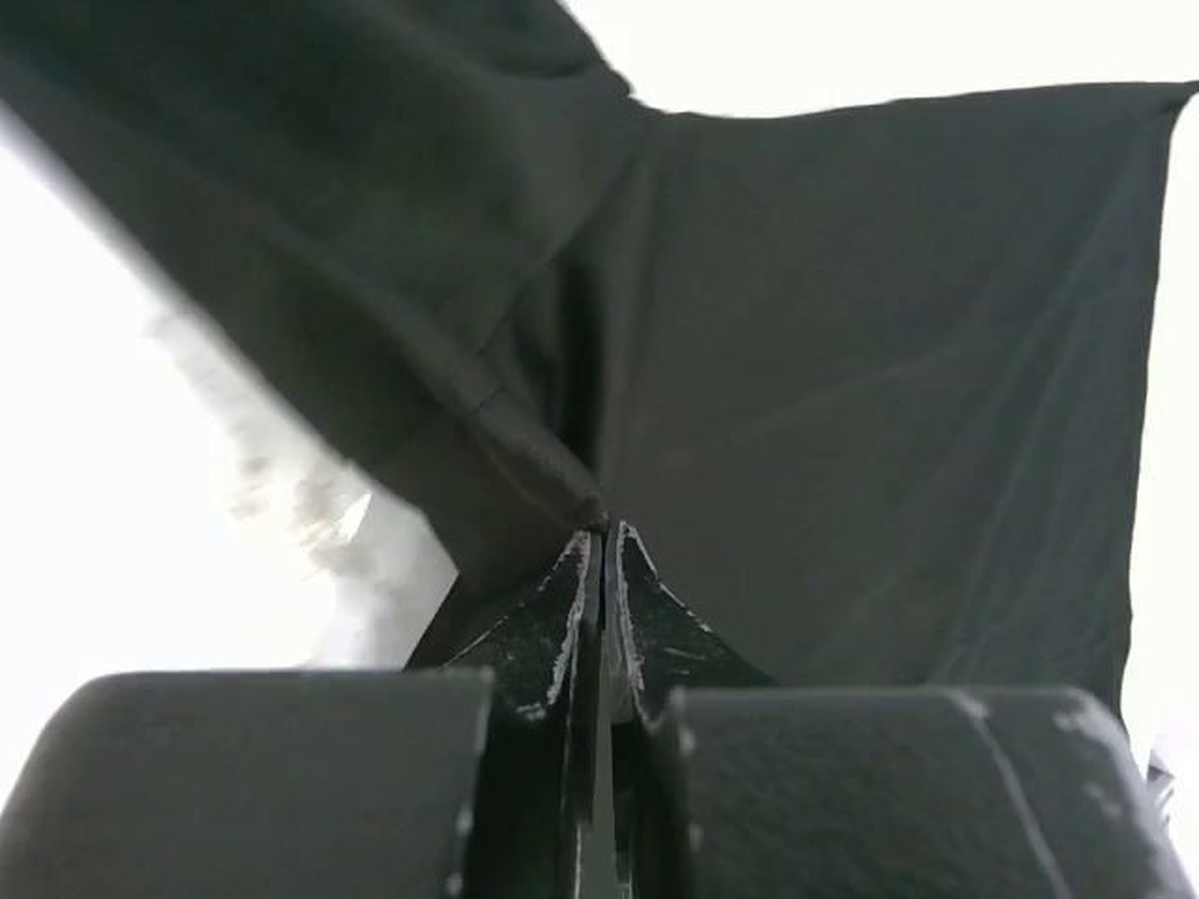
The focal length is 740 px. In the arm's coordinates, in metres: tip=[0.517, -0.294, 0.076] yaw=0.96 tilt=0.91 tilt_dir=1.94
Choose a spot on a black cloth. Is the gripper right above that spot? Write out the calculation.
Black cloth: pixel (830, 347)
Going straight down, the gripper lands at: (486, 497)
Error right in the picture ≈ 0.138 m
Error up in the picture ≈ 0.037 m
Picture right, in the arm's axes = (cos(yaw), sin(yaw)) = (cos(0.96), sin(0.96)) = (0.574, 0.819)
Picture up, in the arm's axes = (-sin(yaw), cos(yaw)) = (-0.819, 0.574)
Move = error right × picture right + error up × picture up = 0.138 × (0.574, 0.819) + 0.037 × (-0.819, 0.574) = (0.049, 0.134) m
Target = tip + move = (0.517, -0.294) + (0.049, 0.134) = (0.566, -0.160) m
Length of the move = √(0.049² + 0.134²) = 0.143 m
Lined up (within 0.02 m)? 0.143 ≥ 0.02, so no
